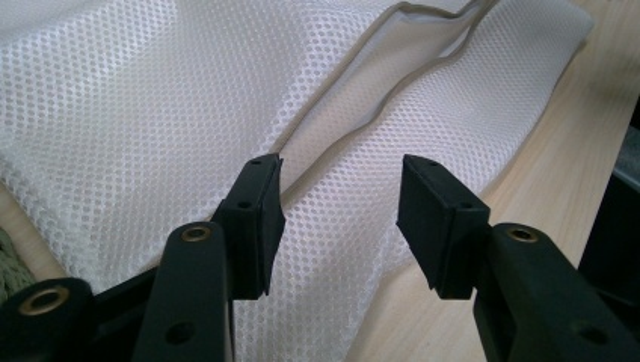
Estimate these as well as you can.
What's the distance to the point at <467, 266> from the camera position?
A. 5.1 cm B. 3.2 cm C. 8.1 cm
C

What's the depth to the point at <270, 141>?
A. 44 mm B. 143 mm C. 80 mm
B

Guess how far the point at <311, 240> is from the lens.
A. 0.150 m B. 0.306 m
A

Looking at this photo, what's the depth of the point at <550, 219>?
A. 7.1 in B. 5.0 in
A

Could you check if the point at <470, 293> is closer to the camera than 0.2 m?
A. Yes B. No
A

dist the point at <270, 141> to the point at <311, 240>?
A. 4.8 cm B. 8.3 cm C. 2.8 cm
A

